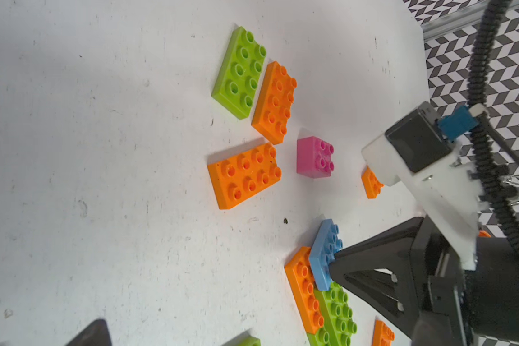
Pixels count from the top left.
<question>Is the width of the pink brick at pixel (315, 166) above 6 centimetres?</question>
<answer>No</answer>
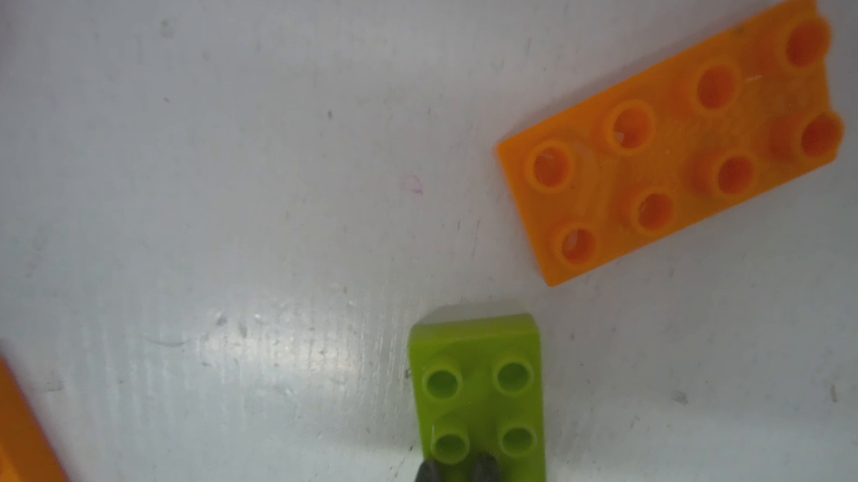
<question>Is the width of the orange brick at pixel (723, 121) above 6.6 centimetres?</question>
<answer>No</answer>
